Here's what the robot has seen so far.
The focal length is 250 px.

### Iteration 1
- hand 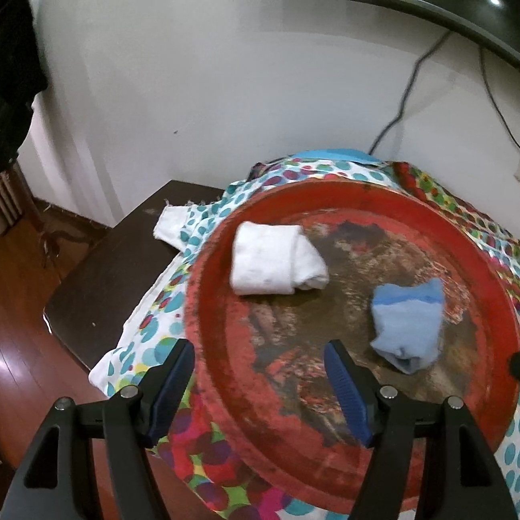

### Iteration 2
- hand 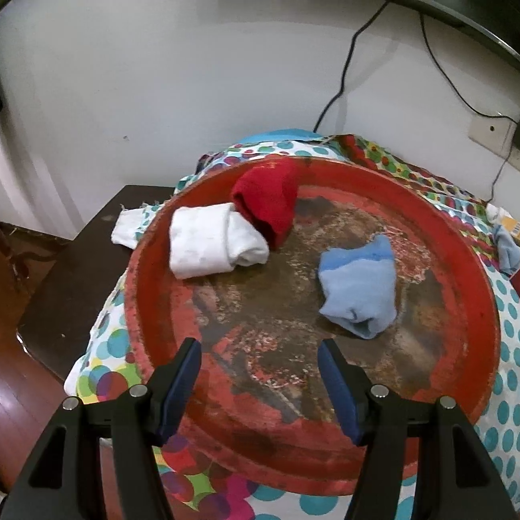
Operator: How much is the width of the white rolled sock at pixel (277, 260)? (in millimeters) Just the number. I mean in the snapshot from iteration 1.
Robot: 71
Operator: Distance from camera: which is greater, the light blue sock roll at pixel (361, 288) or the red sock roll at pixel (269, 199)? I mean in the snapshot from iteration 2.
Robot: red sock roll
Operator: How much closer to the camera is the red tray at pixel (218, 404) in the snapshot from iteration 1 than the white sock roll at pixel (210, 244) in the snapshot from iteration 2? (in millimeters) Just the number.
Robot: 58
